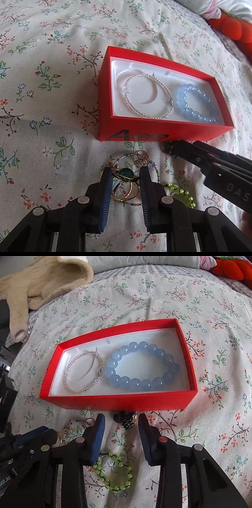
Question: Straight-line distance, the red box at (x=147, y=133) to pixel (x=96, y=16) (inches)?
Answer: 11.8

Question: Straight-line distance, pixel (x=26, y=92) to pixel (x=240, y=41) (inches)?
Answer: 37.9

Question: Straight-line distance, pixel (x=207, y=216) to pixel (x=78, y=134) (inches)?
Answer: 5.5

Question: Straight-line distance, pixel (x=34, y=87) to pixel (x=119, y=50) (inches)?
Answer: 4.4

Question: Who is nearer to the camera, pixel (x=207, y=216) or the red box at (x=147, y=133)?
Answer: pixel (x=207, y=216)

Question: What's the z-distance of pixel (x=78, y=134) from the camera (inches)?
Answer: 6.1

